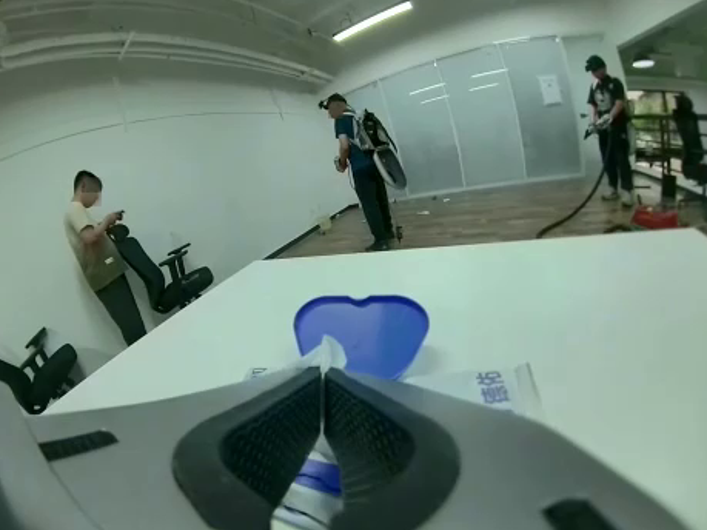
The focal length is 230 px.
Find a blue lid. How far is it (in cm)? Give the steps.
Location: (379, 332)
Opposite edges: (296, 337), (424, 337)
Apparent size = 424 - 296 = 128 px
Real size ~ 9.6 cm
Depth = focal length * real size / apparent size = 230 * 9.6 / 128 = 17.2 cm
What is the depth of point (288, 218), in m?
3.459
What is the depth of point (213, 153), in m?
2.505
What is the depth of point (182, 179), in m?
2.214
